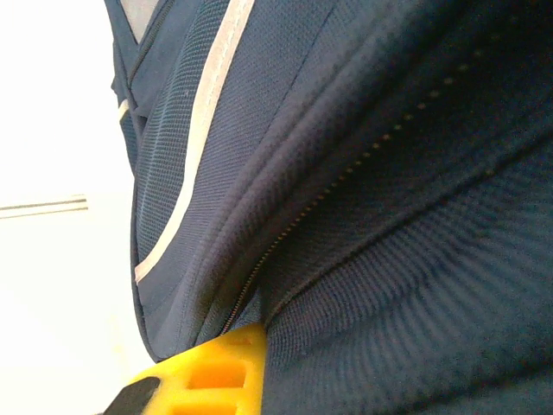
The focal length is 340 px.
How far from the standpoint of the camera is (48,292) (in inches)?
27.38

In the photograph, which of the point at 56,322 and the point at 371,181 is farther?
the point at 56,322

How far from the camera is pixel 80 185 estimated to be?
74.9 centimetres

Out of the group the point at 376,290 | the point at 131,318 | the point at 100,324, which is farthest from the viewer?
the point at 100,324

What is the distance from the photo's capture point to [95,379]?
675 millimetres

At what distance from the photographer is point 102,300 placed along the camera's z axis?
0.742 meters

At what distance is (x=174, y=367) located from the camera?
0.067m

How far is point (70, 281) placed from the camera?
72.5 cm

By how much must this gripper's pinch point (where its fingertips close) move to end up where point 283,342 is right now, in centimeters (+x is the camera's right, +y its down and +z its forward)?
(0.1, -0.7, -2.1)

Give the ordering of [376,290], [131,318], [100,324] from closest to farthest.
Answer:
1. [376,290]
2. [131,318]
3. [100,324]

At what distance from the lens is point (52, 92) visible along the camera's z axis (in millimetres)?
486

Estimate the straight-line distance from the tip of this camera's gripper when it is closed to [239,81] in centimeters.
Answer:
7.2

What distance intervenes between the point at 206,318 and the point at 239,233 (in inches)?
1.35

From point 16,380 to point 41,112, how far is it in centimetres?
48.1

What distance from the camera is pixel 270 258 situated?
0.085 meters

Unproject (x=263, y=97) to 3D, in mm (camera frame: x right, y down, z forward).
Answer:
(-3, -29, 87)

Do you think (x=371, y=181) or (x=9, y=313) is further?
(x=9, y=313)

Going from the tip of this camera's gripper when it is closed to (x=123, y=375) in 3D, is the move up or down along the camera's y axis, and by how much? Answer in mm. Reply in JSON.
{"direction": "down", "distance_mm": 310}

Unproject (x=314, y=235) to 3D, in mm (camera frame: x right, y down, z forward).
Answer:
(8, 6, 75)

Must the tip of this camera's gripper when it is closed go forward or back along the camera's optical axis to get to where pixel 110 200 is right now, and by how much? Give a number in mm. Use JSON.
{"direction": "forward", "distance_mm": 500}

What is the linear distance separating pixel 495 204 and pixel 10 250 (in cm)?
86.4

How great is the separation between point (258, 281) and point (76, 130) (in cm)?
61.3

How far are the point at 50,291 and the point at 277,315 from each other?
78.6 centimetres

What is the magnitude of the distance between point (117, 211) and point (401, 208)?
1.925 ft

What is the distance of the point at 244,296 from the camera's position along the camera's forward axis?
0.094 metres

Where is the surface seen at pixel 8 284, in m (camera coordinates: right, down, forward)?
(-0.528, 0.145, 0.664)

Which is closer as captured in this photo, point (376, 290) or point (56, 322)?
point (376, 290)
